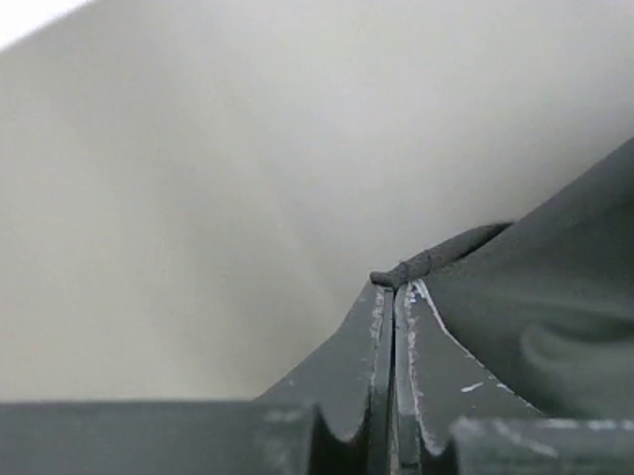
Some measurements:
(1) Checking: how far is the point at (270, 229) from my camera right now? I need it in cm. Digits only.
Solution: 49.3
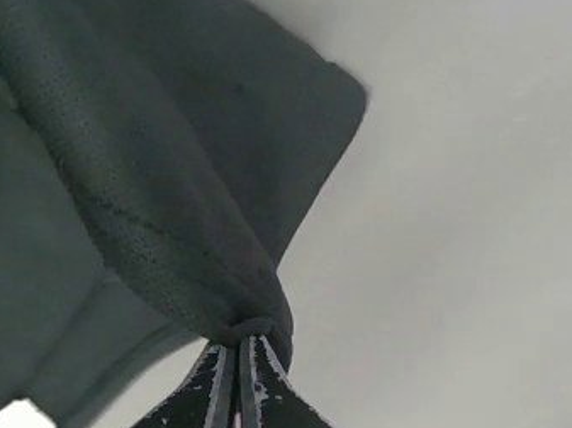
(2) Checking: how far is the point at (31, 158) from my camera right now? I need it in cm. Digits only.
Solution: 25.1
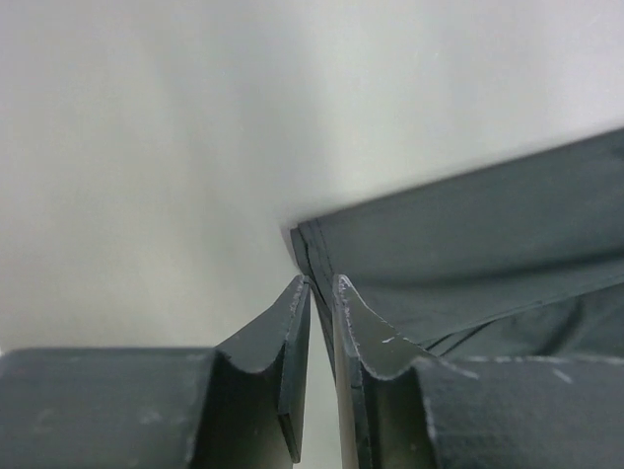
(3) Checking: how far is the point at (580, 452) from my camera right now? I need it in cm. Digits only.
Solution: 2.9
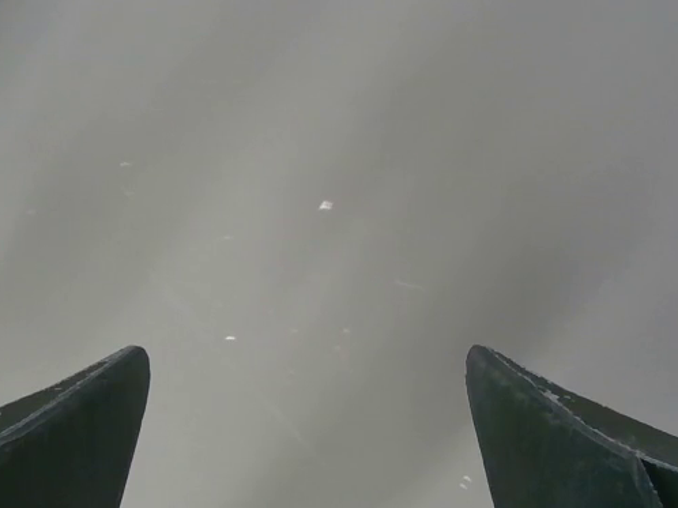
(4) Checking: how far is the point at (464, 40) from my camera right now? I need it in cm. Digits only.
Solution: 31.7
